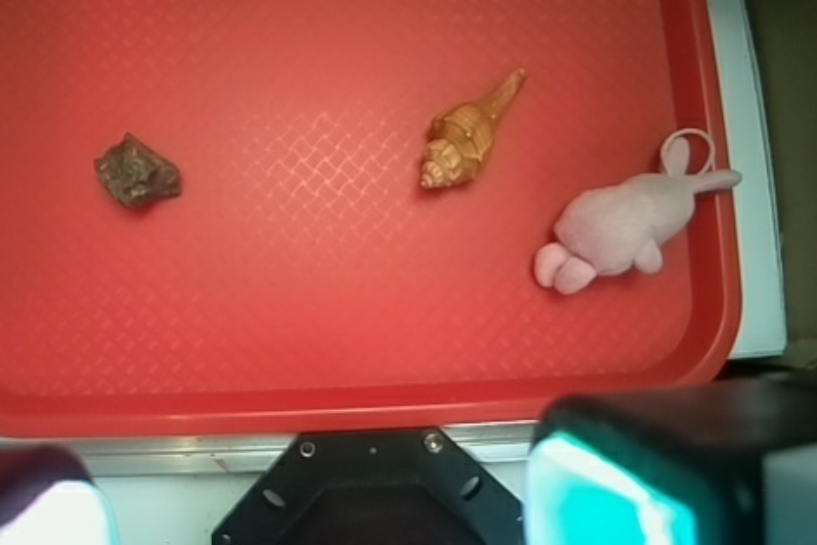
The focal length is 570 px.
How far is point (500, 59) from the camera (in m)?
0.30
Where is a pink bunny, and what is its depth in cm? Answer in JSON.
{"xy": [627, 219], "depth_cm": 25.4}
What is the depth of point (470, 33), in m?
0.30
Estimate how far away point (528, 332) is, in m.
0.29
